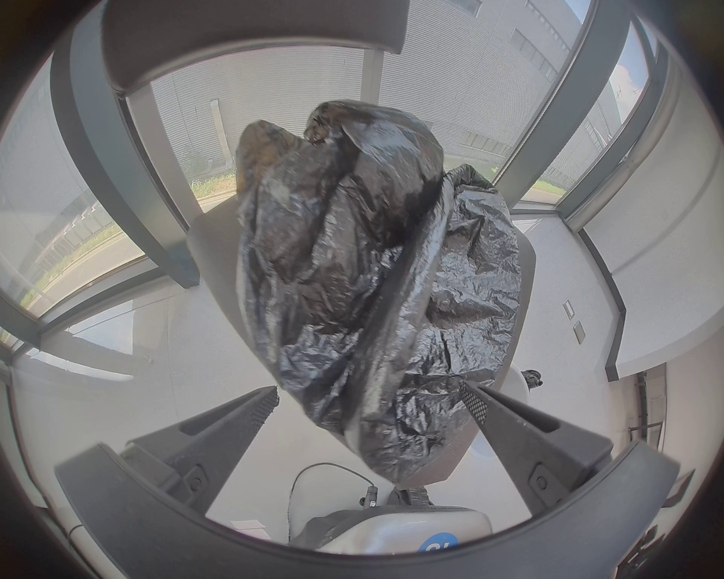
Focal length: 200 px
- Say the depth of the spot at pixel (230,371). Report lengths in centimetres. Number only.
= 47.2
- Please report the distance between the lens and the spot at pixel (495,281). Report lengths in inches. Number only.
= 6.7
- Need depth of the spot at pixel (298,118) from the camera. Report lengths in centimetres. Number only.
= 40.2
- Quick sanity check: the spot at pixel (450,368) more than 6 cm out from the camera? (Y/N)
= Y
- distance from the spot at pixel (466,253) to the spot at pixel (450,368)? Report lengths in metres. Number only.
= 0.121
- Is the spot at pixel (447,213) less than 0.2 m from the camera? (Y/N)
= Y
